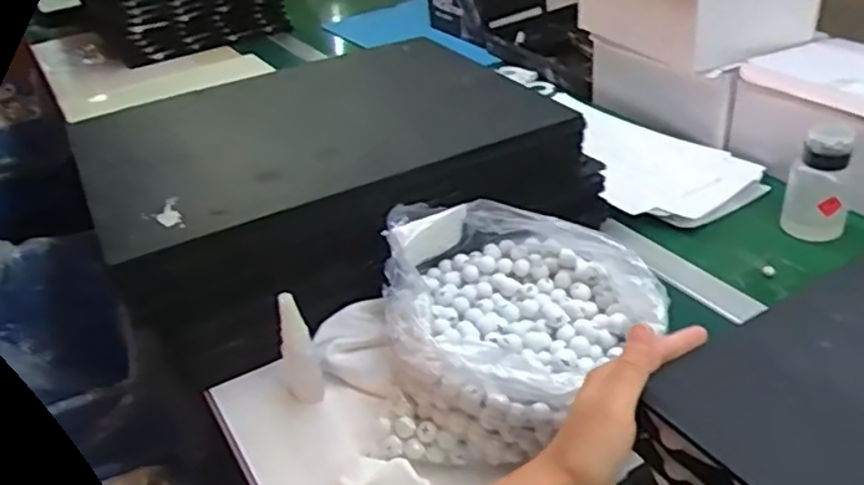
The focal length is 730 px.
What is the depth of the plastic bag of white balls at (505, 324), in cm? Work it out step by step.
Edge pixels: (386, 324), (668, 324)
Physical size ≈ 23.5 cm
Size in the image = 668 - 386 = 282 px
Distance = focal length × physical size / size in the image = 730 × 23.5 / 282 = 60.8 cm
